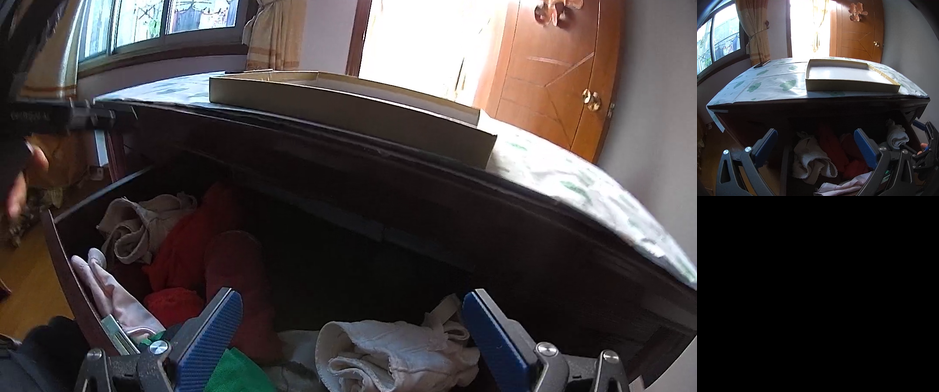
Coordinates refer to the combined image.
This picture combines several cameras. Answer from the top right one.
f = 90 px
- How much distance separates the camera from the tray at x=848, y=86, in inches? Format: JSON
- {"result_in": 7.4}
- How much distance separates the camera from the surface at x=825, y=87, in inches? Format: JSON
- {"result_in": 7.6}
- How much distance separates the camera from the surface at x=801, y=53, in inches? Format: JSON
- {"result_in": 99.2}
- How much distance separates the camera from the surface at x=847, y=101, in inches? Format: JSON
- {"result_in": 7.0}
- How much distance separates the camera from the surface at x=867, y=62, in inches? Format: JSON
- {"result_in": 22.4}
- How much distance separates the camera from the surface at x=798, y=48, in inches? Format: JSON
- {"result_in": 95.5}
